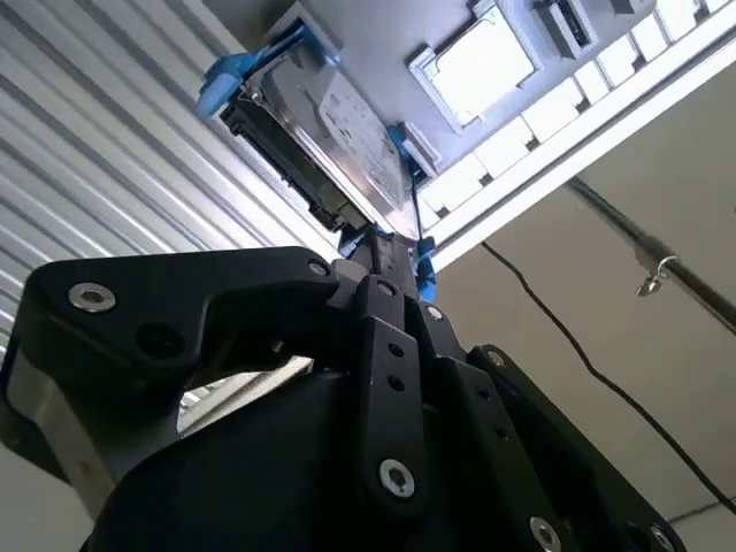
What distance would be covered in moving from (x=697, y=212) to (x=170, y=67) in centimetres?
135.9

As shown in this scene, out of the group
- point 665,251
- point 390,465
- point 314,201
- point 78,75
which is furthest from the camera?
point 665,251

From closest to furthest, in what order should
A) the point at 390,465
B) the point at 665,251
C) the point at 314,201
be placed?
the point at 390,465, the point at 314,201, the point at 665,251

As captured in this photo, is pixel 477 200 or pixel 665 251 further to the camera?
pixel 665 251

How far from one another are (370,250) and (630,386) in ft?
5.600

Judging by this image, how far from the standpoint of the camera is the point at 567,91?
299 millimetres

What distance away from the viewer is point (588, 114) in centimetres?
30.7

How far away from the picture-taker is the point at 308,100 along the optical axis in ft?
0.615

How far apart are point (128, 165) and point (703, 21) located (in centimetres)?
39.0

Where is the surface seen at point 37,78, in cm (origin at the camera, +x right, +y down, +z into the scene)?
(-21.7, -12.9, 29.7)

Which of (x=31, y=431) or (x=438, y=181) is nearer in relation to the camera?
(x=31, y=431)

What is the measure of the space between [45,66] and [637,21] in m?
0.370

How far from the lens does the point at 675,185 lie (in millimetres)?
1162

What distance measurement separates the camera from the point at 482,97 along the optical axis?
0.282 meters

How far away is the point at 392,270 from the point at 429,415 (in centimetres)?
5.8

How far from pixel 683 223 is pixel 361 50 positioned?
50.27 inches

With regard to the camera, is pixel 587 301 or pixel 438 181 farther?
pixel 587 301

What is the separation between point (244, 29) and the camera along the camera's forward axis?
28.0cm

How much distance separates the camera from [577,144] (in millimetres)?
318

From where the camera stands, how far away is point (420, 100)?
295 millimetres

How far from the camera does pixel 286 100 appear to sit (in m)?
0.168

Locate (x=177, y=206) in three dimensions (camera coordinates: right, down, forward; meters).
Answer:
(-0.143, -0.051, 0.346)

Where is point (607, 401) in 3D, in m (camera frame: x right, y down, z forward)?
(0.867, 0.460, 1.619)
